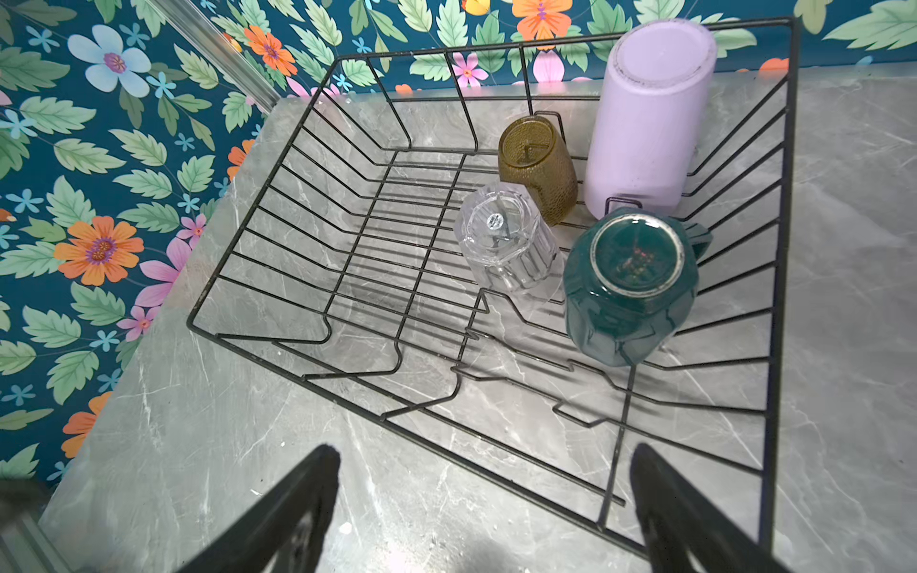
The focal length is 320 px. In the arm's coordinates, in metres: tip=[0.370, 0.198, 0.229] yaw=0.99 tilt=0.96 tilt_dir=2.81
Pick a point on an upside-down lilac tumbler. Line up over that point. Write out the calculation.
Upside-down lilac tumbler: at (645, 123)
Where the gripper would land: (560, 448)
Offset right in the picture: about 0.090 m
Offset up in the picture: about 0.174 m
Picture right, in the arm's axes = (cos(yaw), sin(yaw)) = (cos(0.99), sin(0.99)) = (0.549, 0.836)
Picture up, in the arm's axes = (-sin(yaw), cos(yaw)) = (-0.836, 0.549)
Move = offset right * picture right + offset up * picture up = 0.090 * (0.549, 0.836) + 0.174 * (-0.836, 0.549) = (-0.096, 0.171) m
New position = tip + move = (0.370, 0.198) + (-0.096, 0.171) = (0.274, 0.369) m
Distance to move = sqrt((-0.096)^2 + 0.171^2) = 0.196 m
Lined up to begin with (within 0.02 m)? 0.196 >= 0.02, so no
